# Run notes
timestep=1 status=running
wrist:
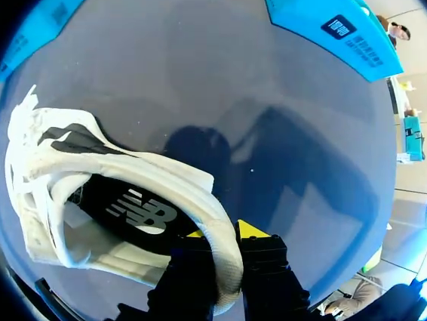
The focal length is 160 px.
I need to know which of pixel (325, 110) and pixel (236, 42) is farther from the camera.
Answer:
pixel (325, 110)
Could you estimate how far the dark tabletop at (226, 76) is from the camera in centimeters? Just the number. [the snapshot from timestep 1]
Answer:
17.2
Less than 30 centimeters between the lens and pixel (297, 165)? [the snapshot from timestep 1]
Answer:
Yes
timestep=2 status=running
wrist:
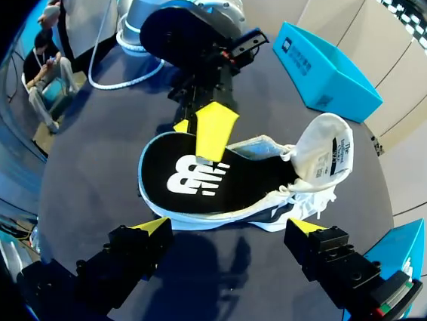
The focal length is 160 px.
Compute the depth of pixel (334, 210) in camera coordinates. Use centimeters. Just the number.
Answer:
23.8
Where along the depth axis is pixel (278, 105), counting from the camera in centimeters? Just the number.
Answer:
33.8
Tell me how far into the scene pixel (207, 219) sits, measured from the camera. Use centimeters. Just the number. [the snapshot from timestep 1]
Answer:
7.9
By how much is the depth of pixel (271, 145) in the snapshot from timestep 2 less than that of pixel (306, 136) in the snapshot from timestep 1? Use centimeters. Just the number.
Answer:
5.0
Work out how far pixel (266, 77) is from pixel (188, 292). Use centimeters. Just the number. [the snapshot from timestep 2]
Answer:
51.0
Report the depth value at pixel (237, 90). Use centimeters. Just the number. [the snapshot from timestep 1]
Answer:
17.5
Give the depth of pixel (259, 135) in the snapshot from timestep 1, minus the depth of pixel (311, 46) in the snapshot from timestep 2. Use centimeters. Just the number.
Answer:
-10.6
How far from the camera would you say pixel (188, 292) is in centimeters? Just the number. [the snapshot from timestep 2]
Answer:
16.4
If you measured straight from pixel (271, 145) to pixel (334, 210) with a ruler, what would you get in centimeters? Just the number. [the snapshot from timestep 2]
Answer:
23.5
